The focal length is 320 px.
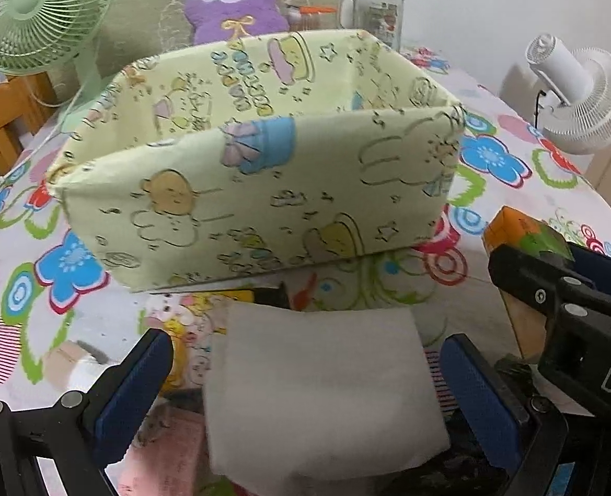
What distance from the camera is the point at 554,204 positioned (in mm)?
221

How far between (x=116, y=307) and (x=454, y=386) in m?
0.19

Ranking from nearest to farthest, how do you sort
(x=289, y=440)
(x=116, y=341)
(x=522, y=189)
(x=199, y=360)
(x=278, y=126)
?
(x=289, y=440) < (x=278, y=126) < (x=199, y=360) < (x=116, y=341) < (x=522, y=189)

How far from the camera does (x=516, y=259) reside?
109mm

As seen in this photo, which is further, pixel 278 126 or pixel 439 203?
pixel 439 203

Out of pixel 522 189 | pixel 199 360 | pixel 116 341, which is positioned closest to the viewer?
pixel 199 360

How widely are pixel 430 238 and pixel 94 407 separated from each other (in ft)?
0.62

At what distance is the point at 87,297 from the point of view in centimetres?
18.2

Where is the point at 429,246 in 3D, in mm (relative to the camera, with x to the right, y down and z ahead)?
(81, -1, 199)

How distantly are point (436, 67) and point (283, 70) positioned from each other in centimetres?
32.3

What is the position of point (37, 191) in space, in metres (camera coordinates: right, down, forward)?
(-0.302, -0.062, 0.266)

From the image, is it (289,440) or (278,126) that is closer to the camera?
(289,440)

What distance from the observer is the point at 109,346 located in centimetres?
16.1

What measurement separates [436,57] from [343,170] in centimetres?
48.4

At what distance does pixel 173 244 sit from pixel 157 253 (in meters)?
0.01

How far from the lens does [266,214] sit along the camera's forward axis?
144mm

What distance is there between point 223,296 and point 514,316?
13.3 centimetres

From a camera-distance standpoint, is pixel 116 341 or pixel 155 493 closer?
pixel 155 493

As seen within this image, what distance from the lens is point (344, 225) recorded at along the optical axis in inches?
6.44

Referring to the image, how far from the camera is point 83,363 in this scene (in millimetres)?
134

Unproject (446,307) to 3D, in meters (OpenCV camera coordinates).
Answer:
(0.081, 0.035, 0.170)

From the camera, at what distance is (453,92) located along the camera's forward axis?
0.35 m

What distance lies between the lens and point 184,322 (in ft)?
0.47
